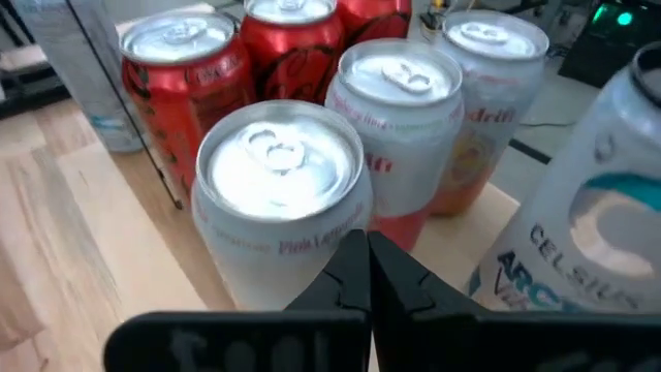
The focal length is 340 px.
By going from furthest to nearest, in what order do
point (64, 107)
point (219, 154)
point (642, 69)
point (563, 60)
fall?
point (563, 60) > point (64, 107) > point (219, 154) > point (642, 69)

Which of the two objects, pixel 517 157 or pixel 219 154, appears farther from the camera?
pixel 517 157

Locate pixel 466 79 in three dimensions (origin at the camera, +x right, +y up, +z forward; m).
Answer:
(0.062, 0.051, 0.156)

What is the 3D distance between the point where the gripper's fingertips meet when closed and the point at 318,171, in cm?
2.9

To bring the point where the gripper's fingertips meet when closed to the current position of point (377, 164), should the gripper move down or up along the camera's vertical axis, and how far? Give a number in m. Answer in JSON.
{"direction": "up", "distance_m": 0.028}

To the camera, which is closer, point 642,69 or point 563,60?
point 642,69

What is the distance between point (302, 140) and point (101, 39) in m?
0.25

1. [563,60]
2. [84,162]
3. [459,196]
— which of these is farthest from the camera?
[563,60]

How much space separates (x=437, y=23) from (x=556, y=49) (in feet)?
2.65

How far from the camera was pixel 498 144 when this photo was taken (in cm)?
18.4

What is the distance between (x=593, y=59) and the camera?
191.9 centimetres

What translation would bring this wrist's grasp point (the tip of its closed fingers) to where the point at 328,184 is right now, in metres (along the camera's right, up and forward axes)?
(-0.012, 0.020, 0.001)

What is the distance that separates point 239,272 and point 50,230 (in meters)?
0.26

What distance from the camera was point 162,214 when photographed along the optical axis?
0.970 ft

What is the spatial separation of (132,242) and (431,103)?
26.3cm

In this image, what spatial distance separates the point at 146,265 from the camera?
26.3 centimetres

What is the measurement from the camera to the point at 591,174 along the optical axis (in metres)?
0.09

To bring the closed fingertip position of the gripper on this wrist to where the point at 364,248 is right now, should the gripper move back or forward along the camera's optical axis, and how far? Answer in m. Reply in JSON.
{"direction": "back", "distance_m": 0.020}

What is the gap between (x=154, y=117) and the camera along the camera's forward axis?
16.2 centimetres

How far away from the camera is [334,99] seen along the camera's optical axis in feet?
0.47

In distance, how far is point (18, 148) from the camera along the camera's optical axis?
345 millimetres

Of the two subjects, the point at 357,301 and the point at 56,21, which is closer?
the point at 357,301

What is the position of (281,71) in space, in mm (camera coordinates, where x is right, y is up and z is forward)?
(-29, 64, 186)

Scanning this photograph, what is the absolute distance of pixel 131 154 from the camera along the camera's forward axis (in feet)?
1.13

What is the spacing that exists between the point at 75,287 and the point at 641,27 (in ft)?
8.14

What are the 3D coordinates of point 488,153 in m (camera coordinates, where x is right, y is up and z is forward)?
(0.087, 0.019, 0.189)

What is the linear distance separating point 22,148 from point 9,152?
10 millimetres
